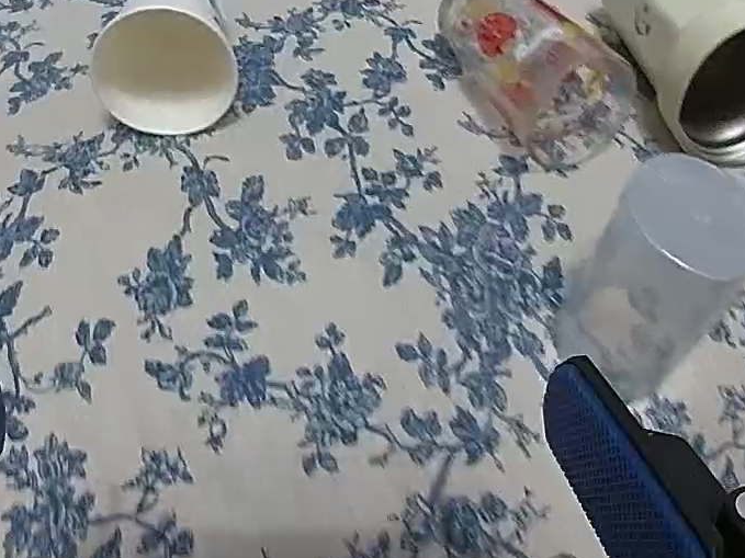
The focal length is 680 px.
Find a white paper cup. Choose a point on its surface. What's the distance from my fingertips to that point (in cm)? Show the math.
Where the fingertips would meet: at (276, 354), depth: about 13.1 cm
White paper cup: at (165, 59), depth: about 31.1 cm
Forward = object depth - fingertip depth = 31.1 - 13.1 = 18.0 cm
Right of the fingertips: about -5.3 cm
Down from the fingertips: about -9.1 cm
Straight-line distance = sqrt(forward^2 + right^2 + down^2) = sqrt(18.0^2 + (-5.3)^2 + (-9.1)^2) = 20.9 cm
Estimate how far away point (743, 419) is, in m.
0.216
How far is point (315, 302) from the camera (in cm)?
26.7
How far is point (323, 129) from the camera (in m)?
0.338
